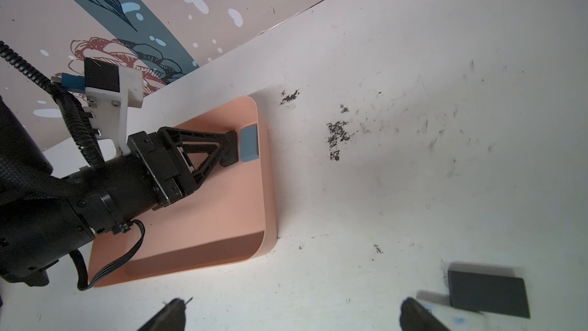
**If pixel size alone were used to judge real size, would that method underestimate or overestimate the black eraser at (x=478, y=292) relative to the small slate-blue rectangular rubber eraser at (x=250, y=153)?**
Overestimate.

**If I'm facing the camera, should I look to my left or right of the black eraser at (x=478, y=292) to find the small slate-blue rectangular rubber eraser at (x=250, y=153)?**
Right.

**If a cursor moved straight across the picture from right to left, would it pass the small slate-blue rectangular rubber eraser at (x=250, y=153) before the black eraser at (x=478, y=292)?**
No.

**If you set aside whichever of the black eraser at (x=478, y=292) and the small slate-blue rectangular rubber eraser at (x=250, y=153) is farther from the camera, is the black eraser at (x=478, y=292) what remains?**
Yes.

